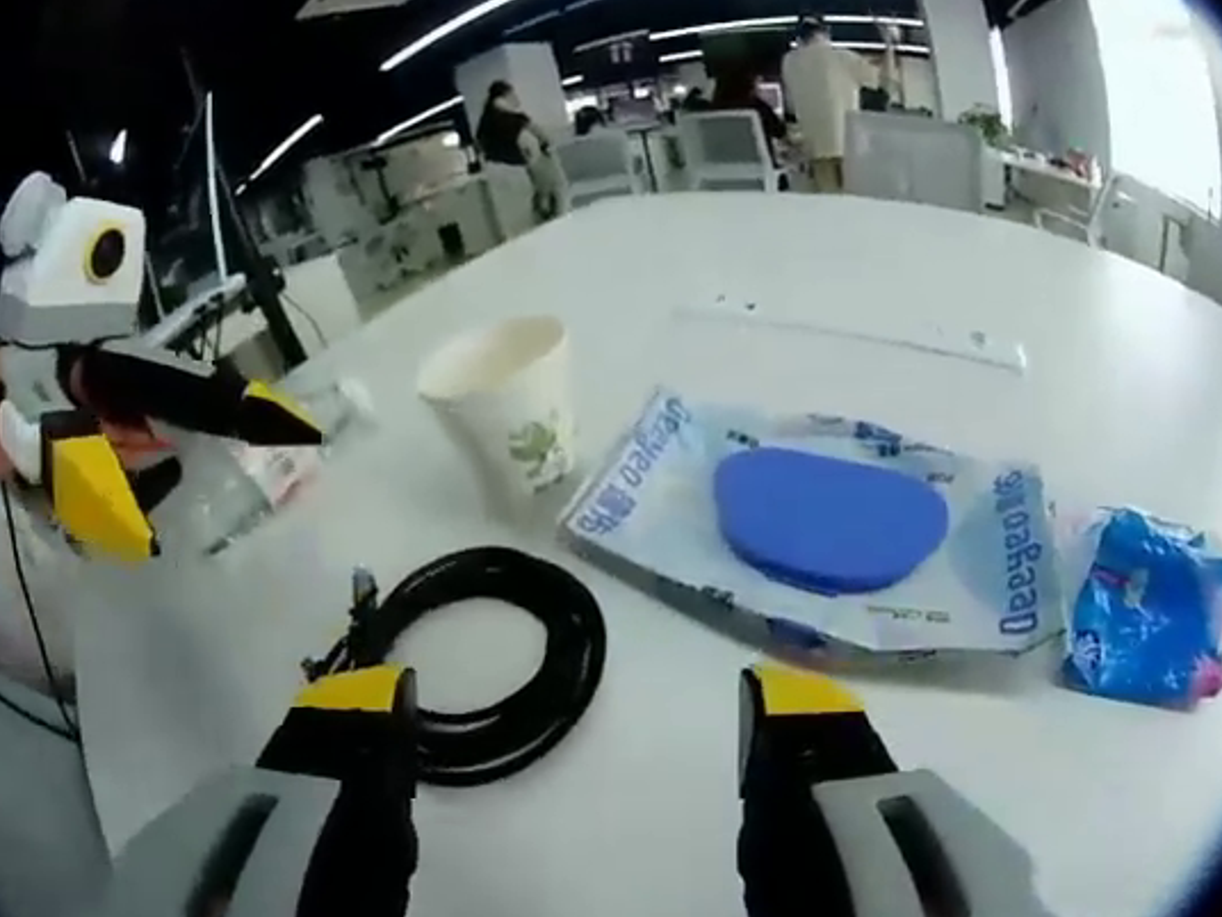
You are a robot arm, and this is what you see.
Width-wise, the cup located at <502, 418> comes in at 5.8 centimeters.
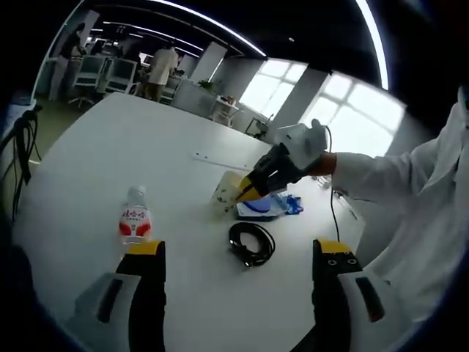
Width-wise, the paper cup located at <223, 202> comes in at 4.3 centimeters.
